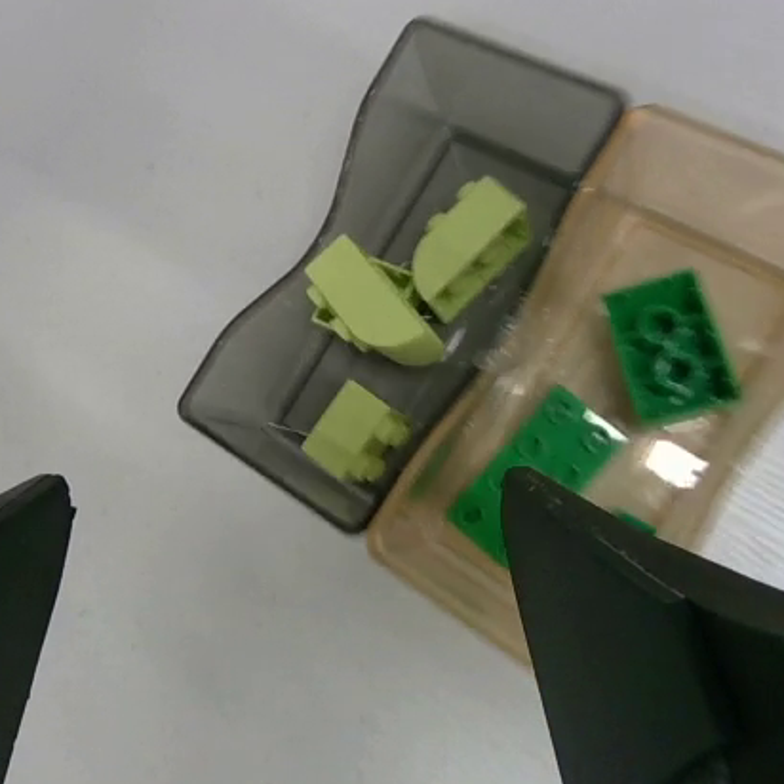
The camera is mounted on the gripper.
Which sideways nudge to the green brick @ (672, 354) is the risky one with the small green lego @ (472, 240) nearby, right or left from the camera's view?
left

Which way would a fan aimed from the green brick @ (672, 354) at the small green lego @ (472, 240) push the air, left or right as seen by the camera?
left

